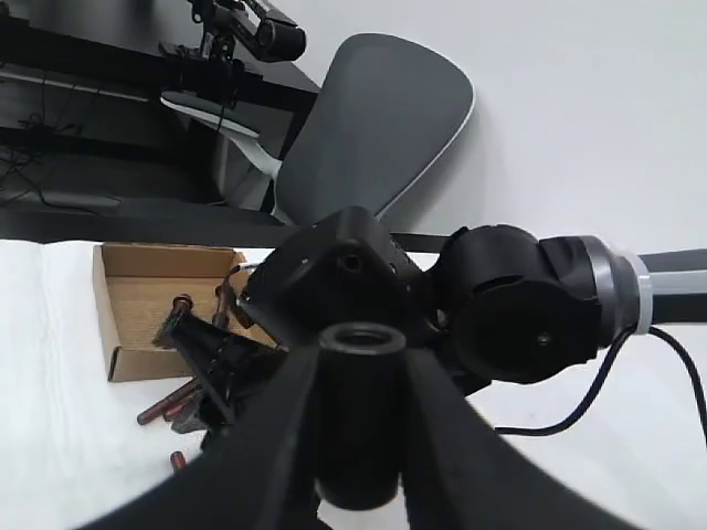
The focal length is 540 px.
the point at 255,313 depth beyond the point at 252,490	18 centimetres
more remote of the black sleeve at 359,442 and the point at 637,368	The point at 637,368
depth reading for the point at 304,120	157 centimetres
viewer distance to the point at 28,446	39 centimetres
